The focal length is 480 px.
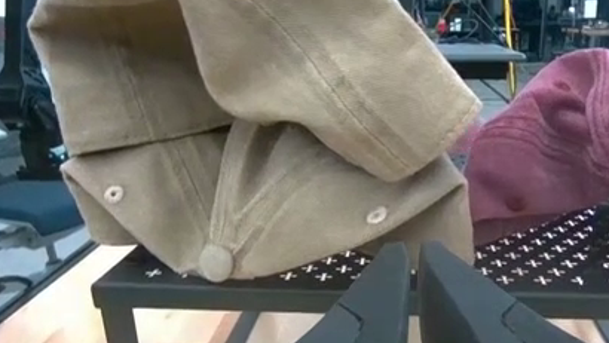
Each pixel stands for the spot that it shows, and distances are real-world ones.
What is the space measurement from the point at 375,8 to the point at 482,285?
0.430 feet

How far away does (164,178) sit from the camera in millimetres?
248

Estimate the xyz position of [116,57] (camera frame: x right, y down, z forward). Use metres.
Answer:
(-0.089, -0.055, 0.245)

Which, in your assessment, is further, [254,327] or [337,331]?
[254,327]

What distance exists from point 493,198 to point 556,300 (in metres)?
0.069

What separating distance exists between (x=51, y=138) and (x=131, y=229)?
2.088 ft

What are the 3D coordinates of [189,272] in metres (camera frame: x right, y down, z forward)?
(-0.056, 0.051, 0.249)

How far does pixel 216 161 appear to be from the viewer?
10.27 inches

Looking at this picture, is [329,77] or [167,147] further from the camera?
[167,147]

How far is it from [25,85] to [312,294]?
0.719 metres

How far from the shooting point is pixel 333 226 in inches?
8.36

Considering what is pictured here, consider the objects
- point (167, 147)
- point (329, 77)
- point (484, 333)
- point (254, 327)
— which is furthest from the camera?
point (254, 327)

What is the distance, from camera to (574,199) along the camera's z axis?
23.7 cm

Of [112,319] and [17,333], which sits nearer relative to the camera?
[112,319]

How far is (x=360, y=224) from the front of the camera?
207 millimetres

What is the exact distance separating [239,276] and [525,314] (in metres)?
0.182

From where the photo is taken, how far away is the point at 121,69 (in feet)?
0.806

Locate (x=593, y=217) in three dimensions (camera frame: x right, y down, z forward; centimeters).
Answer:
(17.7, 2.8, 27.3)

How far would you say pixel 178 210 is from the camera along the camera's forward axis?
24.8 centimetres

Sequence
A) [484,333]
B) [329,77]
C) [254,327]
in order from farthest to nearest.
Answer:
[254,327] > [329,77] > [484,333]

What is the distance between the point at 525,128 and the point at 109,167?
0.212m

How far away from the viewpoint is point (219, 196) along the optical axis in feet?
0.780

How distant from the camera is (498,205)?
0.256 meters
